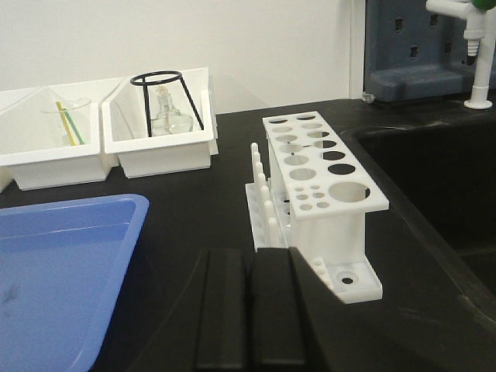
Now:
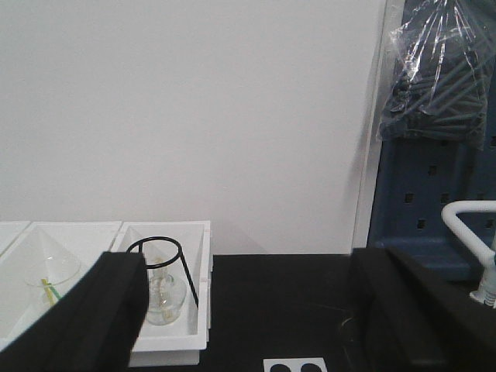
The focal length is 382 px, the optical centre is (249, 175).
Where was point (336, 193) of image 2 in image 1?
[328, 32]
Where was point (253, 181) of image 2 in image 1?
[245, 29]
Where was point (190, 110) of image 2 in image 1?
out of view
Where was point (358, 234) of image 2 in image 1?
[354, 73]
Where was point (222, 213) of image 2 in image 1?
[220, 67]
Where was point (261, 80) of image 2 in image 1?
out of view
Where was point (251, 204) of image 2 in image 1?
[246, 55]
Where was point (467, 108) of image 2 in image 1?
out of view
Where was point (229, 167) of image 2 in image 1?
[220, 15]
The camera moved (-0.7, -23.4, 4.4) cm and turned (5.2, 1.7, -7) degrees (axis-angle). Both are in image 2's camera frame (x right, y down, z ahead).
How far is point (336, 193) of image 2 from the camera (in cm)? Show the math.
In image 1: (328, 32)
Lens distortion: small
Corrected for the turn = (328, 32) rotated by (-5.2, -1.7, 7) degrees = (328, 81)
Shift in y = 81 - 193 = -112 px
Pixels from centre = 81 - 175 = -94 px
Depth = (focal length * move down - pixels from centre * move ahead) / shift = (382 * (-23.4) - (-94) * 4.4) / (-112) = (-8938.8 - (-413.6)) / (-112) = -8525.2 / (-112) = 76.1 cm
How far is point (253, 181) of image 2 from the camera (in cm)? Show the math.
In image 1: (245, 29)
Lens distortion: small
Corrected for the turn = (245, 29) rotated by (-5.2, -1.7, 7) degrees = (249, 67)
Shift in y = 67 - 181 = -114 px
Pixels from centre = 67 - 175 = -108 px
Depth = (focal length * move down - pixels from centre * move ahead) / shift = (382 * (-23.4) - (-108) * 4.4) / (-114) = (-8938.8 - (-475.2)) / (-114) = -8463.6 / (-114) = 74.2 cm
